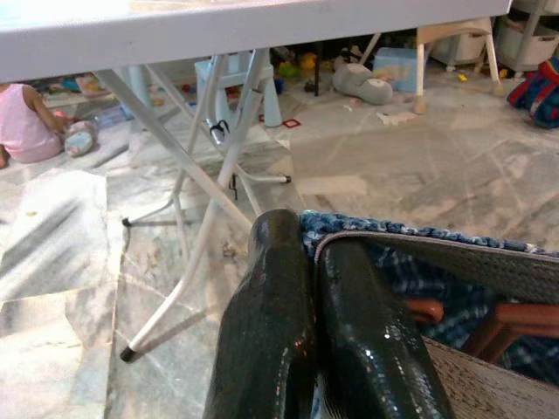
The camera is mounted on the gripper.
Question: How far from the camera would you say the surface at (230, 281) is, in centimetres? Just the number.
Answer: 100.5

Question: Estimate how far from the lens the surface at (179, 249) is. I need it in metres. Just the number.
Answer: 1.103

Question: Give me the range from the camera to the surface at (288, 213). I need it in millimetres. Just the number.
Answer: 86

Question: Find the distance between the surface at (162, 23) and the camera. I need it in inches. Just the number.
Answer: 13.4

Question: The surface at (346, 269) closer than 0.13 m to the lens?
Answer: yes

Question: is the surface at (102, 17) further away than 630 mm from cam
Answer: no

